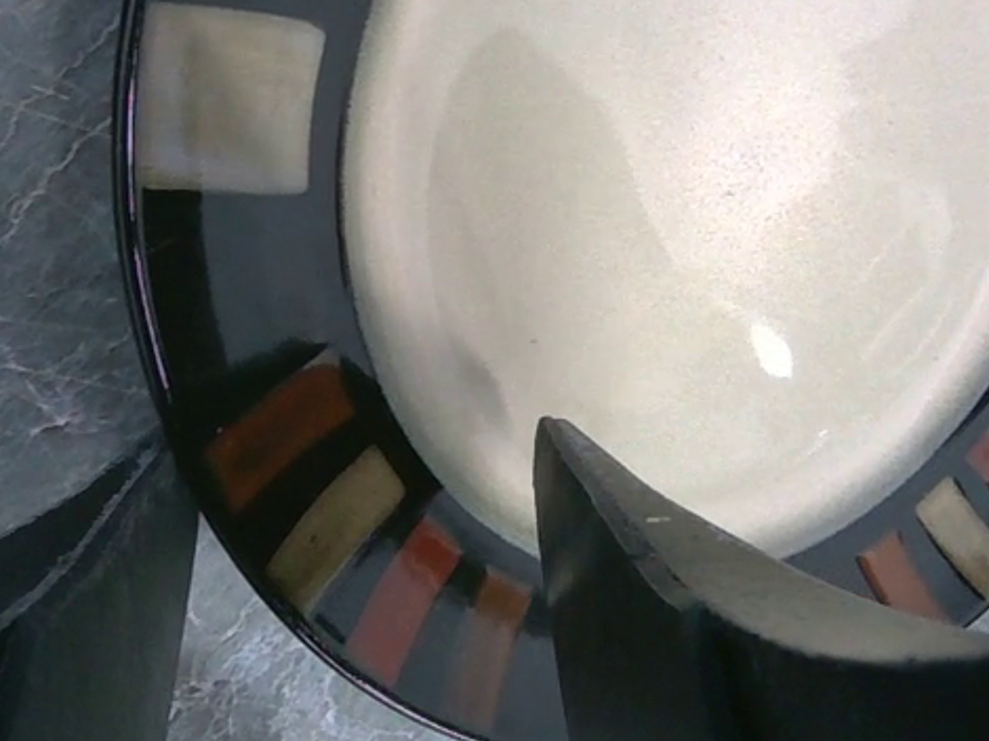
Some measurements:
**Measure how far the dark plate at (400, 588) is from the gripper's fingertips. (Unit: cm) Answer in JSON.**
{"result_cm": 2.5}

